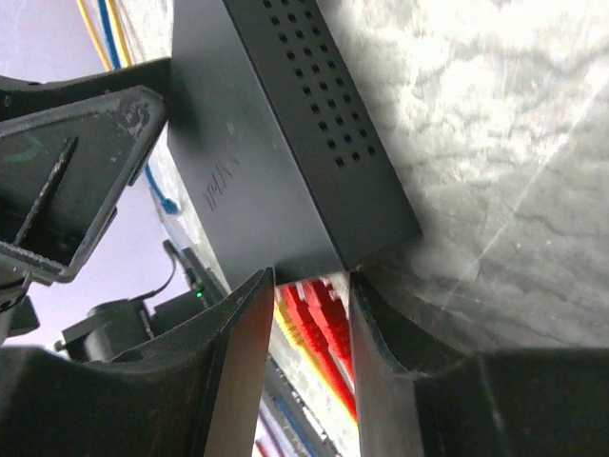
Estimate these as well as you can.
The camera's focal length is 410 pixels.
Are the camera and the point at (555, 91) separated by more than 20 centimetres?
Nope
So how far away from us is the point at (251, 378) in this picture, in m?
Approximately 0.106 metres
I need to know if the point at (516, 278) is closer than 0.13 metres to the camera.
Yep
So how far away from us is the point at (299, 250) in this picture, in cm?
Approximately 11.8 centimetres
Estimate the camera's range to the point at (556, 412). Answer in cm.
Approximately 2.9 centimetres
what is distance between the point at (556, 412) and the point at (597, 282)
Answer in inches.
Approximately 2.0 inches
